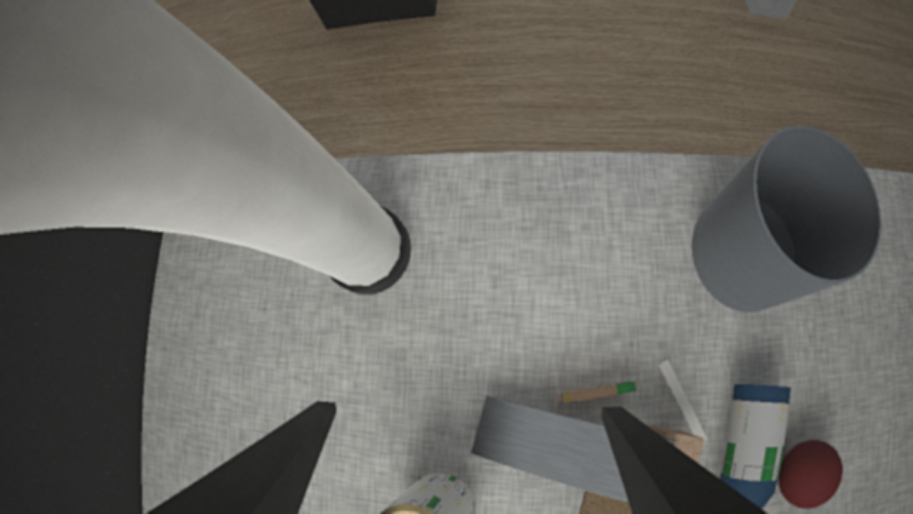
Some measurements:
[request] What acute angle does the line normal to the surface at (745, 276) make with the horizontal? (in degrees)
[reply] 0
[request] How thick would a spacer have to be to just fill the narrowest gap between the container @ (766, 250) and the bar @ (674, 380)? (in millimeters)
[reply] 78
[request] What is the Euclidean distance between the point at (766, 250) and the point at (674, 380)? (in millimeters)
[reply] 162
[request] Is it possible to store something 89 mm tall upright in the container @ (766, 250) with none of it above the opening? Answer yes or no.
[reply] Yes.
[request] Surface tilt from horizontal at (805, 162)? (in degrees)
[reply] 90
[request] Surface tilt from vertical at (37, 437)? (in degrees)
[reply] 0
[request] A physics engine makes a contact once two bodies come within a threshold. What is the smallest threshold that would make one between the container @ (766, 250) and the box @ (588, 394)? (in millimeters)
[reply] 117
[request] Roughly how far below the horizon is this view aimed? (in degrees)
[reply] 73
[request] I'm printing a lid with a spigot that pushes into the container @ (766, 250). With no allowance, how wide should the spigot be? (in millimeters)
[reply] 119
